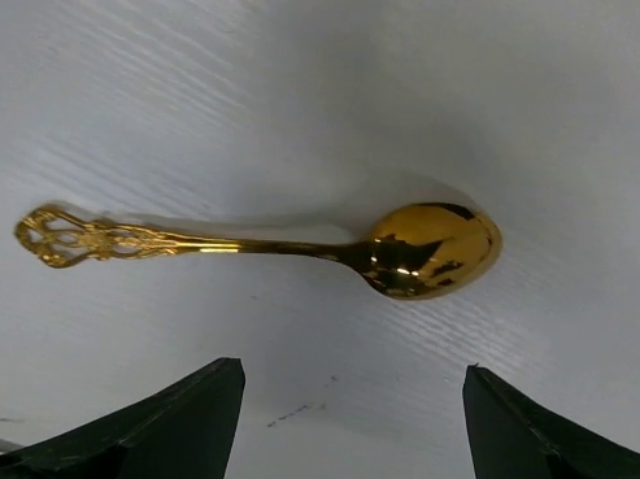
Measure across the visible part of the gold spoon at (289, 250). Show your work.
Physical span ≈ 15.9 cm
Edges: (31, 252), (499, 250)
Apparent span = √((499 − 31)² + (252 − 250)²) = 468 px
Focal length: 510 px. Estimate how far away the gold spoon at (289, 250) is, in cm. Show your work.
Distance = focal length × physical span / apparent span = 510 × 15.9 / 468 = 17.3 cm
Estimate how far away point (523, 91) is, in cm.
15.7
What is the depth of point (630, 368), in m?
0.218
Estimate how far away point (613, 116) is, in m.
0.163
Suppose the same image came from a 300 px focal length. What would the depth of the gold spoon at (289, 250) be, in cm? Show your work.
Distance = focal length × physical span / apparent span = 300 × 15.9 / 468 = 10.2 cm
